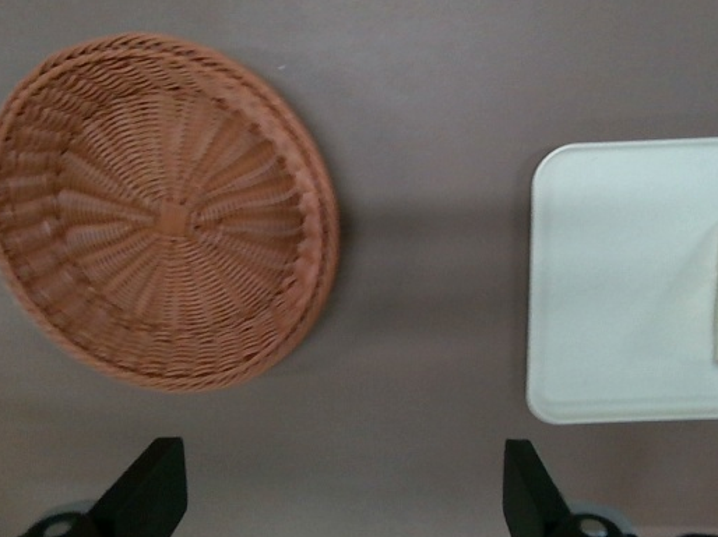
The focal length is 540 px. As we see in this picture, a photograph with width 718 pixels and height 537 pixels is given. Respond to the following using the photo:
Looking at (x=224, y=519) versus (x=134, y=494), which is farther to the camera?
(x=224, y=519)

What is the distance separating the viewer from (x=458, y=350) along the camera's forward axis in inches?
20.10

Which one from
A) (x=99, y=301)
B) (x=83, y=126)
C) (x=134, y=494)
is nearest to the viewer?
(x=134, y=494)

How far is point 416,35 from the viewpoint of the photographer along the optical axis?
0.437 metres

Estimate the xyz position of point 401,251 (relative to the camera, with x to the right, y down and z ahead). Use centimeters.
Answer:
(3.9, -1.5, 48.8)

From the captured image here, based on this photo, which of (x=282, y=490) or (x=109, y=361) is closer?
(x=109, y=361)

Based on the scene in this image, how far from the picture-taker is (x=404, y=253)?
19.21 inches

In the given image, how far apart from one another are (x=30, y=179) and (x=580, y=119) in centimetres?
46.2

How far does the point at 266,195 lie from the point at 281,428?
0.239 meters

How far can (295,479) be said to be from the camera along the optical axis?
1.856ft

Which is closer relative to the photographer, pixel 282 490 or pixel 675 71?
pixel 675 71

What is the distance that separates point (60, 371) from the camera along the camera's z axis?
55.2 centimetres

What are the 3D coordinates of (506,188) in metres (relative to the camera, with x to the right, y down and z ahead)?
(0.128, -0.069, 0.465)

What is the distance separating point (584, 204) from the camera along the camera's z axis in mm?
461

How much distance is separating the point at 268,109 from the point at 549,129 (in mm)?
231

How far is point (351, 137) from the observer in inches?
18.23

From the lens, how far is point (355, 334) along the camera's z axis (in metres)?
0.514

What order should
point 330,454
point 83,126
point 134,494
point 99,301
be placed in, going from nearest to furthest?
point 134,494 < point 83,126 < point 99,301 < point 330,454

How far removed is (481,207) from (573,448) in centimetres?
26.5

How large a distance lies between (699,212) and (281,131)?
1.186 ft

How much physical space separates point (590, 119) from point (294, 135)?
245 mm

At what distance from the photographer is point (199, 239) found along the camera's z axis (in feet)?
1.599

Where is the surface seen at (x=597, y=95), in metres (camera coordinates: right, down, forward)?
(0.197, -0.143, 0.437)
